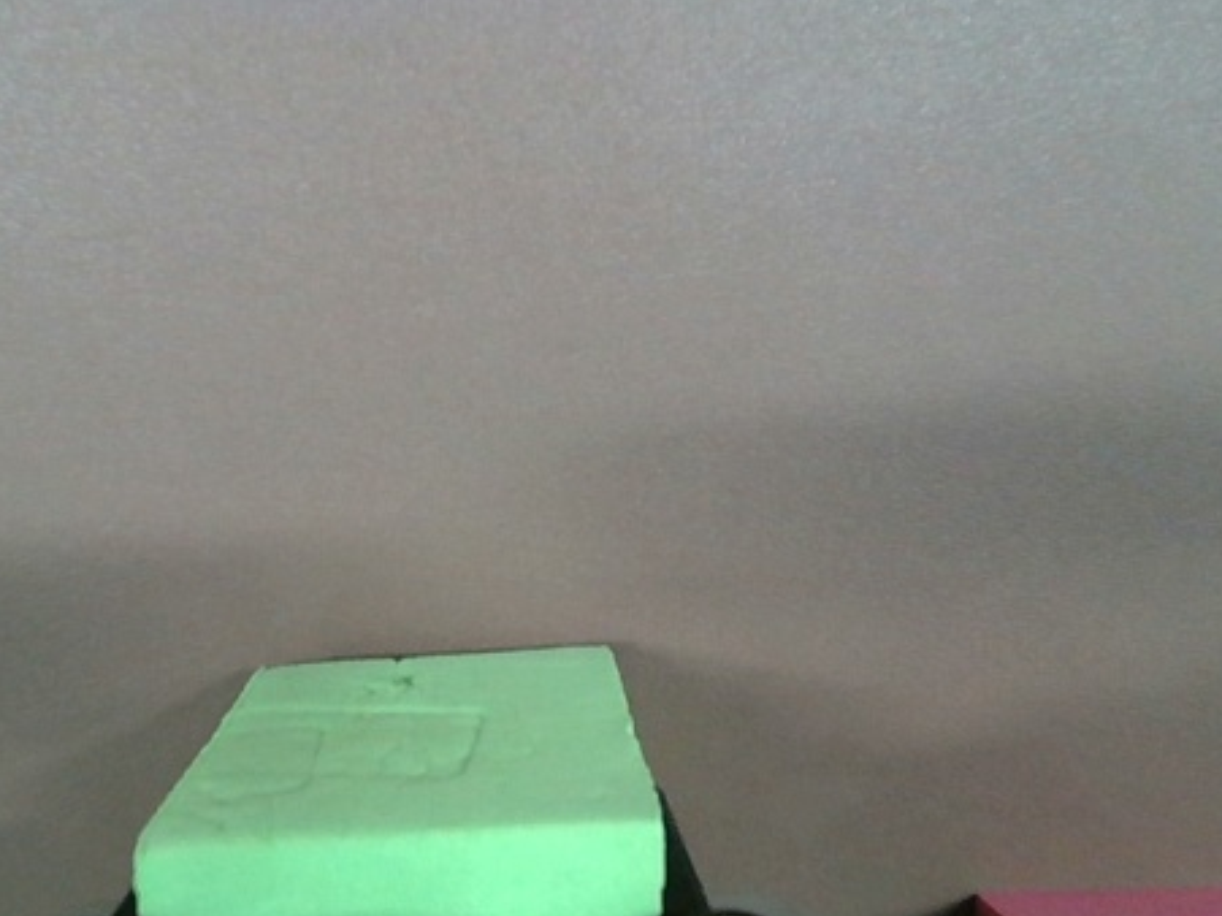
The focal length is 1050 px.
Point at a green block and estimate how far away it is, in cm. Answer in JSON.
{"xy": [399, 868], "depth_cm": 11.3}
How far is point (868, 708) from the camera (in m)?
0.183
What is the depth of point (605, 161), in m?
0.171
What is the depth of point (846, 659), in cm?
18.2
